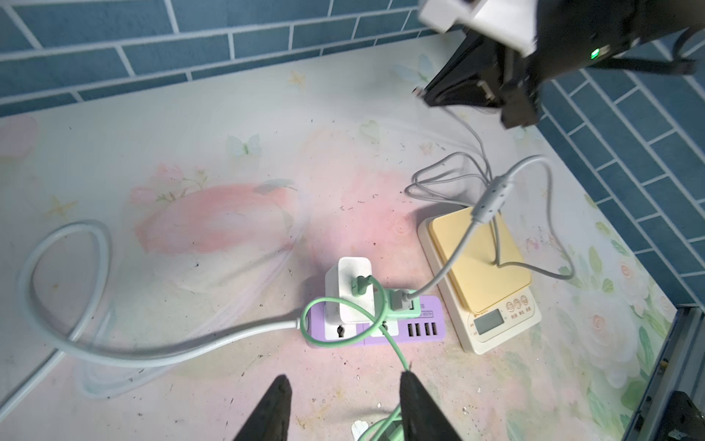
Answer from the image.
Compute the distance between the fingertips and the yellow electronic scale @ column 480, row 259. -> Approximately 29.7 centimeters
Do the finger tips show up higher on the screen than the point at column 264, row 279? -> No
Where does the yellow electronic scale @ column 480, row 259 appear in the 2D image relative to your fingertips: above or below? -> Above
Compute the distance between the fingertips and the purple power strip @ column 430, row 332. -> Approximately 21.8 centimeters
